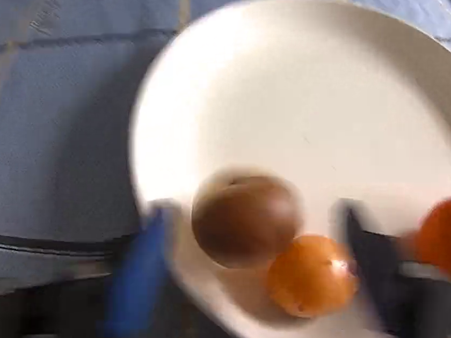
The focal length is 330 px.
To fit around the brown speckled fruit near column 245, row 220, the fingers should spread 4.1 centimetres.
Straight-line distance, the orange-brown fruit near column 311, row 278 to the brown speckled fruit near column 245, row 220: 4.1 centimetres.
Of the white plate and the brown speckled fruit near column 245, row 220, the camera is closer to the brown speckled fruit.
